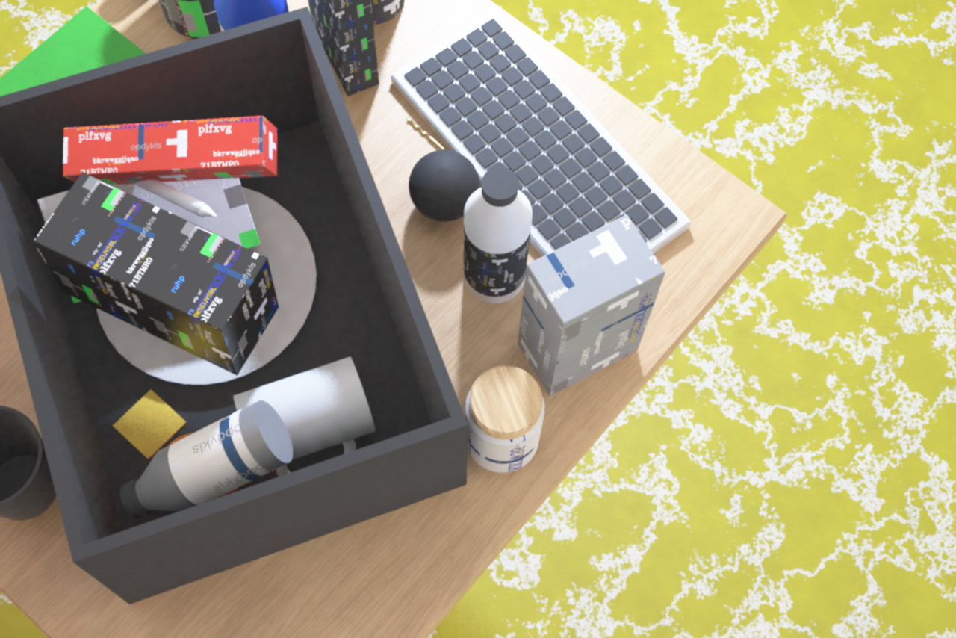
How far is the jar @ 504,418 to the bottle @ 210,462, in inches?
9.1 inches

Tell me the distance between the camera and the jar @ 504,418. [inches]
40.4 inches

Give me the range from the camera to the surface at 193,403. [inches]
44.8 inches

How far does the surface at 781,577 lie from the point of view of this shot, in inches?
74.3 inches

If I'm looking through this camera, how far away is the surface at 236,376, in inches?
44.6 inches

